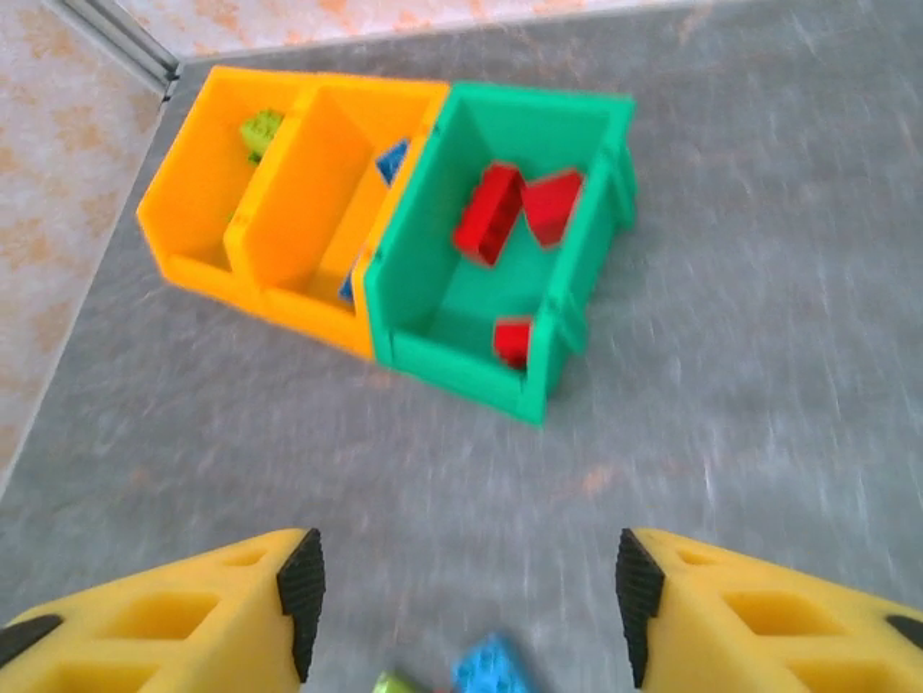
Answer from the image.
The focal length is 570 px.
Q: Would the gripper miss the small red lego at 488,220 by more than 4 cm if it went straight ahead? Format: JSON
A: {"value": false}
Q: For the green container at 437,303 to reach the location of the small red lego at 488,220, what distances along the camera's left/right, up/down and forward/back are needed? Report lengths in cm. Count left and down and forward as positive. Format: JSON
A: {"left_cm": -3.4, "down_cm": -5.3, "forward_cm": -2.8}
